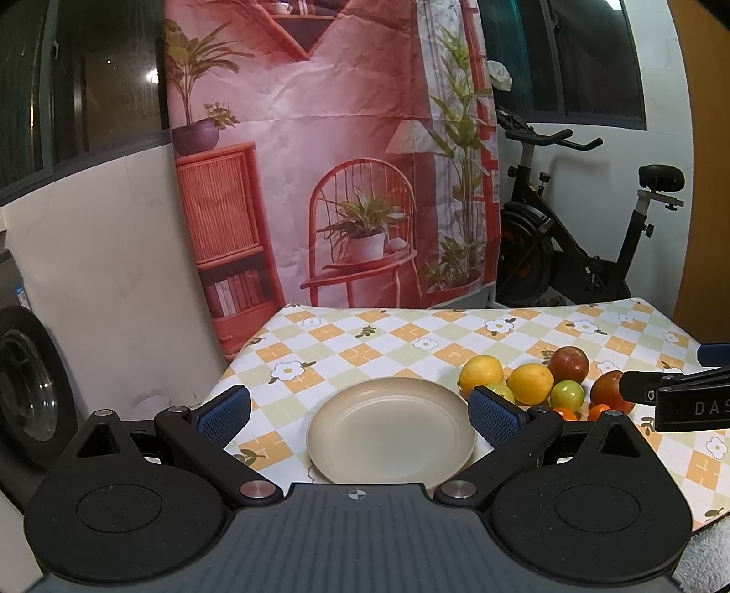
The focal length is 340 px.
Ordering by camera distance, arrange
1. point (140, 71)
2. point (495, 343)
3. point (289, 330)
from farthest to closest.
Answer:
point (140, 71) > point (289, 330) > point (495, 343)

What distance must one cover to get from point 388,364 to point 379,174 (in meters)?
0.720

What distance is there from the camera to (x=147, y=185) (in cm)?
91.6

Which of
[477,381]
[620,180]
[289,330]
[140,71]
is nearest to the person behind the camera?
[477,381]

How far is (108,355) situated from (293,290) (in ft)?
2.448

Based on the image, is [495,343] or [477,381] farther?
[495,343]

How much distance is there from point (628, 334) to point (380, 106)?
94.3 centimetres

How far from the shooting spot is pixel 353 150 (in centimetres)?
96.2

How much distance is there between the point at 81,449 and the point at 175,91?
2.959 feet

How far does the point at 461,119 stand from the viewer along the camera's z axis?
1.140 metres

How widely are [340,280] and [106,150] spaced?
947 mm

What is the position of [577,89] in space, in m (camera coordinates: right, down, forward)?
(1.117, -1.114, 1.194)

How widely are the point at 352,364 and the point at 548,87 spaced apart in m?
1.849

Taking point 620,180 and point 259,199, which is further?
point 620,180

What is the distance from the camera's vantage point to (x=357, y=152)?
0.974 m

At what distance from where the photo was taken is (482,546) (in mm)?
44

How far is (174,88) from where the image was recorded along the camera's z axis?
63.3cm

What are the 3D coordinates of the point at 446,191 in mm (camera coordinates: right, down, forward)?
(334, -444, 1210)

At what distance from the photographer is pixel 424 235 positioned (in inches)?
48.01

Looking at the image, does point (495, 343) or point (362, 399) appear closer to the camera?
point (362, 399)

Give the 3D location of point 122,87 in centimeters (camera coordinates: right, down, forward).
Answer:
(-85.4, -80.2, 81.4)

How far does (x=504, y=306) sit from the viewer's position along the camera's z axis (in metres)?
1.551

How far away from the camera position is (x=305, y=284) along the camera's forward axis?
1027 mm
